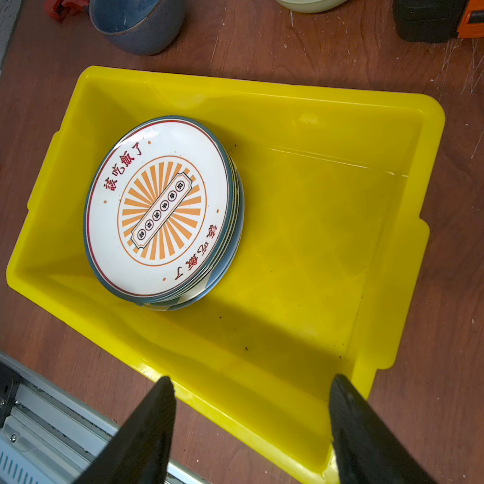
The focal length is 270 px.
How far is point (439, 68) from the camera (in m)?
0.27
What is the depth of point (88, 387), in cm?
35.3
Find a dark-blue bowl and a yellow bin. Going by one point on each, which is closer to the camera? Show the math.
Dark-blue bowl: at (139, 26), depth ≈ 34.5 cm
Yellow bin: at (300, 318), depth ≈ 27.2 cm
Depths: 27.2 < 34.5
Answer: yellow bin
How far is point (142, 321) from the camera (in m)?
0.29
